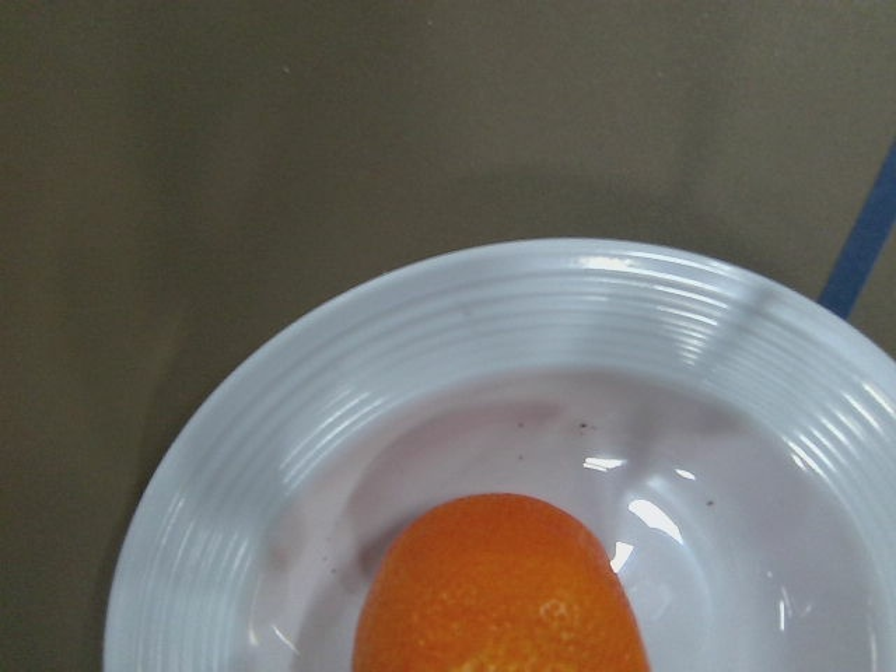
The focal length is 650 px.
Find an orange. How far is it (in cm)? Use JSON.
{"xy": [497, 590], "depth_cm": 13.5}
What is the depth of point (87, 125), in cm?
17.6
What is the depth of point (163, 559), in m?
0.152
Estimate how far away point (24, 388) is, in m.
0.184
